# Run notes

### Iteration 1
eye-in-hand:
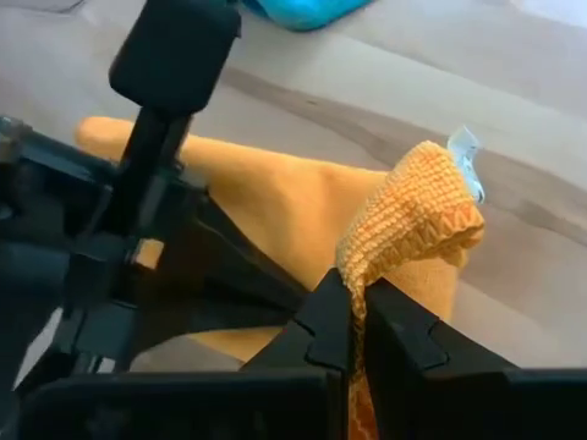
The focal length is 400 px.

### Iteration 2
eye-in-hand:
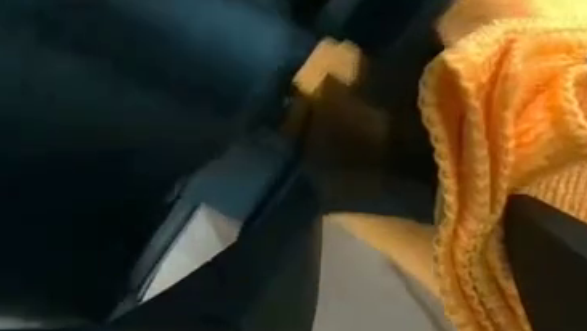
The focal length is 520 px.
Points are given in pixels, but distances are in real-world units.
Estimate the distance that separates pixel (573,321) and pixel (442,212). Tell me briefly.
It's about 34 millimeters.
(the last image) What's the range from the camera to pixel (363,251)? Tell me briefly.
The depth is 161 millimeters.
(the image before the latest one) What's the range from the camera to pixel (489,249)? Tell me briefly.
I'd say 161 millimeters.
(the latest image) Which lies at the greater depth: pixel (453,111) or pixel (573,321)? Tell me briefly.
Pixel (453,111) is further.
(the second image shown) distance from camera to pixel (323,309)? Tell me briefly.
The camera is 164 millimeters from pixel (323,309).
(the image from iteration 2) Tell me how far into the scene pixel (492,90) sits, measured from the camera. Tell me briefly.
Depth: 100 millimeters.
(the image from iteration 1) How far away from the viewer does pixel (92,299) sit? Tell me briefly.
It's roughly 138 millimeters from the lens.
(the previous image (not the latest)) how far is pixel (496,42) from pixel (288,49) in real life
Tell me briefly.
Looks like 116 millimeters.
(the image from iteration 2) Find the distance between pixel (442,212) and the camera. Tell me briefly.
That's 104 millimeters.
